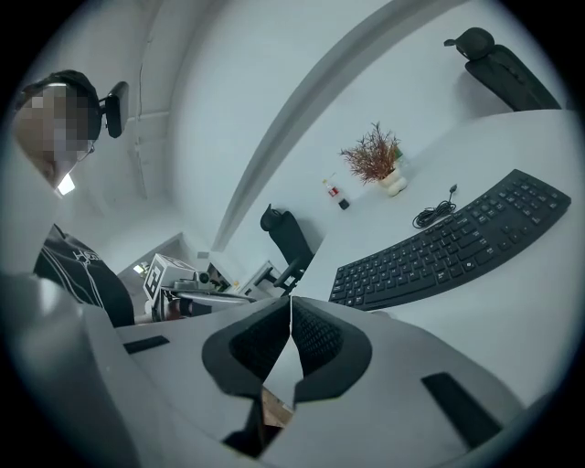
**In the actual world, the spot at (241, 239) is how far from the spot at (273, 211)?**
3.0 feet

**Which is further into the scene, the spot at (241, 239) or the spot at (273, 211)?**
The spot at (241, 239)

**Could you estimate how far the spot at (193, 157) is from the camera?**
4.2 feet

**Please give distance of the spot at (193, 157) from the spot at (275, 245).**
4.6 feet

